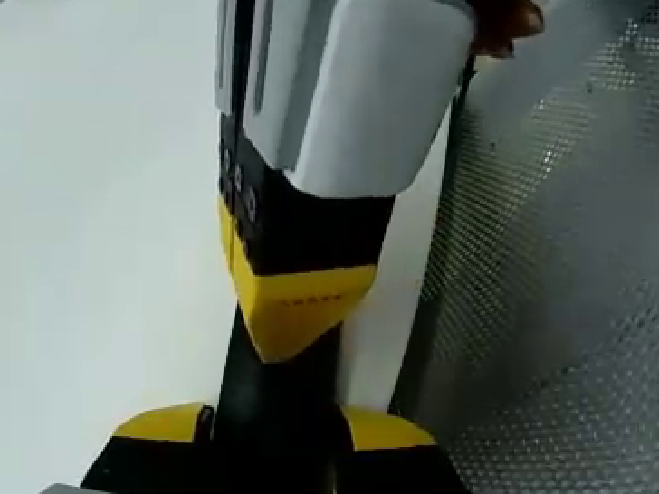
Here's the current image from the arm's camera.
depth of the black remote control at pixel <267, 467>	9.7 cm.
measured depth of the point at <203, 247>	15.6 cm.
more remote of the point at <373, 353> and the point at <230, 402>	The point at <373, 353>.
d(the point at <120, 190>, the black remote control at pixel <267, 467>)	14.4 cm.
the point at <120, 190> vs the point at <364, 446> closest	The point at <364, 446>.
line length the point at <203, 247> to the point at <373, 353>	8.3 cm.
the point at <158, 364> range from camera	12.8 cm.
